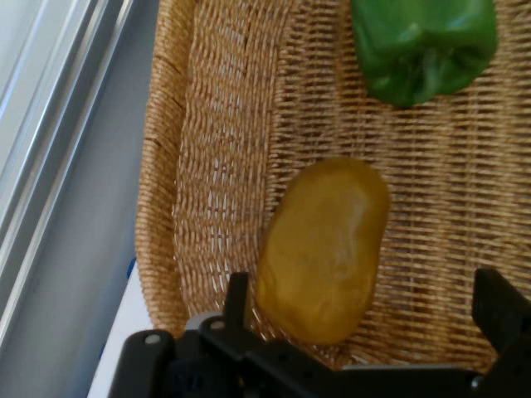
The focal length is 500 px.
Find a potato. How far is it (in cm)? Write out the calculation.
Position in the image: (324, 248)
Edges: (303, 343), (338, 157)
Span in the image = sqrt((338 - 303)^2 + (343 - 157)^2) = 189 px
Physical span: about 9.1 cm
Depth = focal length * physical span / span in the image = 500 * 9.1 / 189 = 24.1 cm
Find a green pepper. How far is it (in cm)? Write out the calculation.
Position in the image: (423, 41)
Edges: (357, 53), (494, 53)
Span in the image = 494 - 357 = 137 px
Physical span: about 6.4 cm
Depth = focal length * physical span / span in the image = 500 * 6.4 / 137 = 23.4 cm
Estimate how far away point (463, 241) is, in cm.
26.3
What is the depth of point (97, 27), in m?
0.406
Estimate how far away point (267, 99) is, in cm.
29.8
